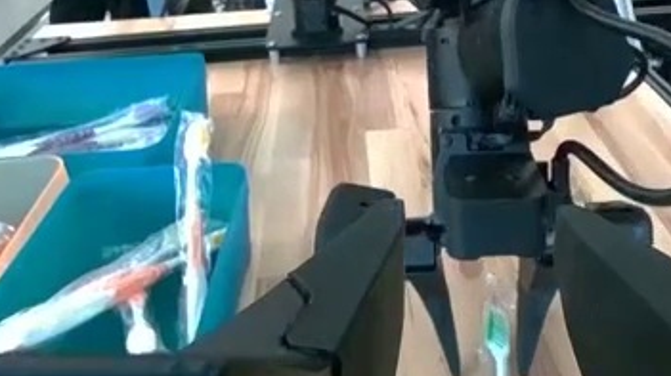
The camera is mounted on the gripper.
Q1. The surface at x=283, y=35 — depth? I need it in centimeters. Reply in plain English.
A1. The estimated depth of the surface at x=283, y=35 from the camera is 78.7 centimeters.

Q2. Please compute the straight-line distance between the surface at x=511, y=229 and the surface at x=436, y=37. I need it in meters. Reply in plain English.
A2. The distance of the surface at x=511, y=229 from the surface at x=436, y=37 is about 0.121 meters.

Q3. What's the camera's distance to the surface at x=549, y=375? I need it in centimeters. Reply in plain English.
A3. Looking through the camera, the surface at x=549, y=375 is about 36.1 centimeters away.

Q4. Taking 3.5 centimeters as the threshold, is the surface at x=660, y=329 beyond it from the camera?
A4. Yes

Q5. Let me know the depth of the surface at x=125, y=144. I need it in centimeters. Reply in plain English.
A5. In this image, the depth of the surface at x=125, y=144 is roughly 60.0 centimeters.

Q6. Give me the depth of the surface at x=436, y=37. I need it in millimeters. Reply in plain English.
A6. From the lens, the surface at x=436, y=37 is about 345 millimeters away.

